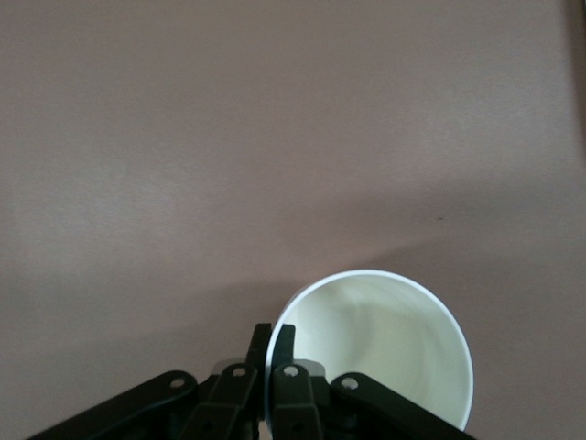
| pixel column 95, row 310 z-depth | 23.9 cm |
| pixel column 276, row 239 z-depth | 23.7 cm |
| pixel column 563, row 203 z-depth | 23.7 cm |
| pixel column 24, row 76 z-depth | 23.2 cm |
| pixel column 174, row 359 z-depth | 24.0 cm |
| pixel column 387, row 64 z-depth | 23.3 cm |
